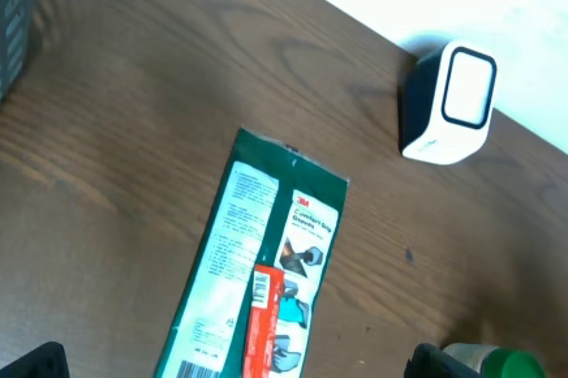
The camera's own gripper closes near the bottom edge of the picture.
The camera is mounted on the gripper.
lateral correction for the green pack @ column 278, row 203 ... right
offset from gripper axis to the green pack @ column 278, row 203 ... 0.045 m right; 0.107 m down
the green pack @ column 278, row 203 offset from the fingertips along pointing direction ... 0.323 m
